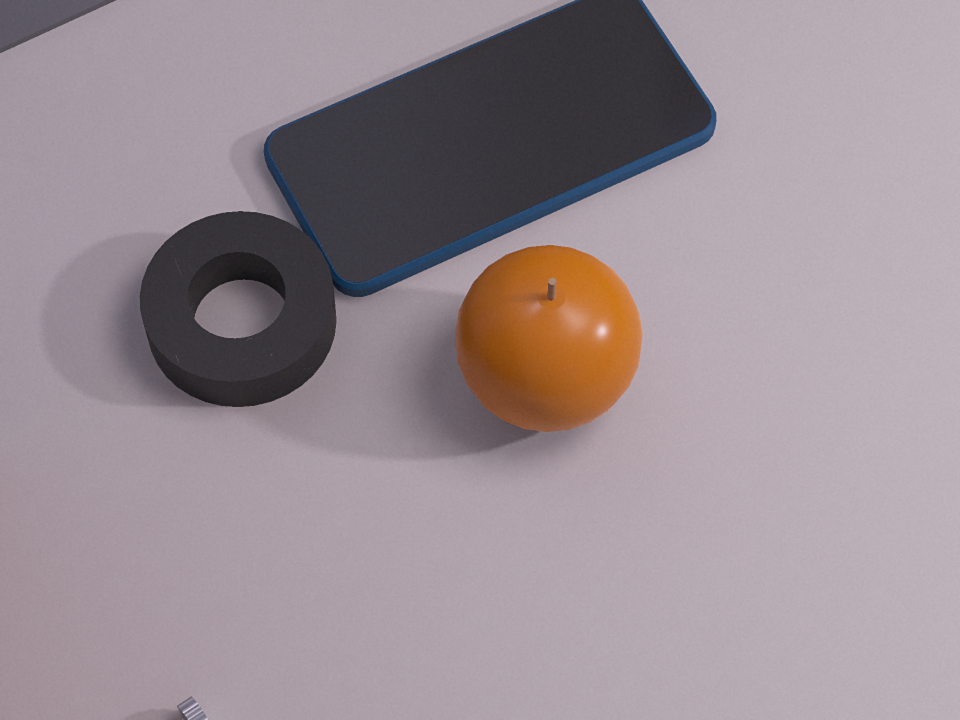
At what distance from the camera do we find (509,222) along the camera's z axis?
2.466 ft

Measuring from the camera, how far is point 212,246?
73.3 centimetres

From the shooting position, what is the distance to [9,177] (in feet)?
2.517

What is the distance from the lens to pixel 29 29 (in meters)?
0.792

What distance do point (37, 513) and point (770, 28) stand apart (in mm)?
309

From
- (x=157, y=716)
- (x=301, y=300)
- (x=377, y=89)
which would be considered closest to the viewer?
(x=157, y=716)

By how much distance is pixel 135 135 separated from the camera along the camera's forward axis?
0.775m

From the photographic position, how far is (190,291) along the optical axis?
73.0cm

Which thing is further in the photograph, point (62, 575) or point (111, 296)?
point (111, 296)

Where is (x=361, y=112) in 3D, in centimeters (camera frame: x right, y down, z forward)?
(-4.1, -8.6, 77.0)

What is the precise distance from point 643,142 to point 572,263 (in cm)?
8.8

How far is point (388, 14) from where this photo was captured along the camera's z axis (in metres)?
0.799

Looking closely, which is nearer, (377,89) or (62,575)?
(62,575)

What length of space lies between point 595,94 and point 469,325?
12.2 centimetres

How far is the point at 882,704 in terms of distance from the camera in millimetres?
684

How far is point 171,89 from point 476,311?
162 mm

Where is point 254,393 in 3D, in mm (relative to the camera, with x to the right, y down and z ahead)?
(-73, 11, 720)
